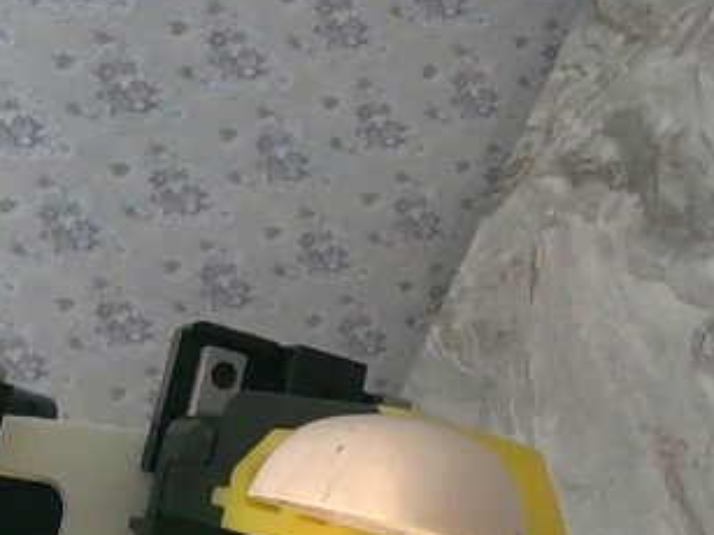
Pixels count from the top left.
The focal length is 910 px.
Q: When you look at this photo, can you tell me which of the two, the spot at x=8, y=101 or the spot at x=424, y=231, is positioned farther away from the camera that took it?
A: The spot at x=424, y=231 is the farther one.
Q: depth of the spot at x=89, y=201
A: I'd say 72.3 cm.
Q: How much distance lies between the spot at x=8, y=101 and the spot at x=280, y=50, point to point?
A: My estimate is 20.5 cm.
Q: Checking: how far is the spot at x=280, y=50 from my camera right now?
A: 73.2 cm, roughly.
